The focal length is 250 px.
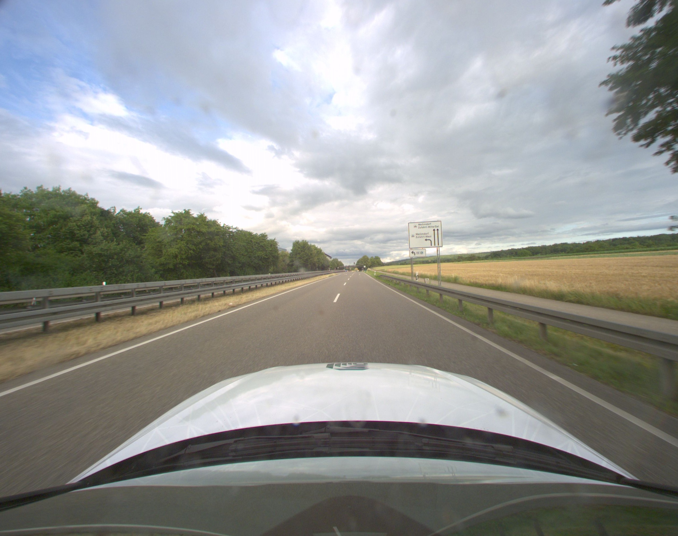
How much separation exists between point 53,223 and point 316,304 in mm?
40801

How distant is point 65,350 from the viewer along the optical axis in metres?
4.58

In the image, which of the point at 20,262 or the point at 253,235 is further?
the point at 253,235

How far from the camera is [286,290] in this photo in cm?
1748

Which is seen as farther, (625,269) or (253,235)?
(253,235)

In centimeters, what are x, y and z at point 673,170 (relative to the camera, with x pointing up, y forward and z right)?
(208, 557, 724)

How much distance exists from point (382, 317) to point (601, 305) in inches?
515

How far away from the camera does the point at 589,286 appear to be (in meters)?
15.5

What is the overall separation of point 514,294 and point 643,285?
20.6ft

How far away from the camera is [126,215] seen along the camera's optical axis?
4164cm

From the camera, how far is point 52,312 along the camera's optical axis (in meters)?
6.55

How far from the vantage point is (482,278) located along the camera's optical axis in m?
27.1

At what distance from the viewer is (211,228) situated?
32.3 m

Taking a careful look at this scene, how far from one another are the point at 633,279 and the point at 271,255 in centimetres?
5165

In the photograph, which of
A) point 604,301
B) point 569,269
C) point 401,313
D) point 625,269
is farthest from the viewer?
point 569,269

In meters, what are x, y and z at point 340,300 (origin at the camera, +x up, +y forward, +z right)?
(-1.58, 12.17, -0.13)

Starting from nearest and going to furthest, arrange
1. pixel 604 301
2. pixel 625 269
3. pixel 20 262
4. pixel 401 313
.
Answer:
pixel 401 313
pixel 604 301
pixel 20 262
pixel 625 269

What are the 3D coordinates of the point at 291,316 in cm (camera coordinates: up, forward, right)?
(-159, 816, -169)

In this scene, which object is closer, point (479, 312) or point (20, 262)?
point (479, 312)

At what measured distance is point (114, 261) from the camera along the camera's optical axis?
22.2 metres

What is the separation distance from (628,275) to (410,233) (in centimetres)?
1826

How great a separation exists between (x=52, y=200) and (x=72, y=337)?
124 ft

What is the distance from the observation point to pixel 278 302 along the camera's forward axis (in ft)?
38.1
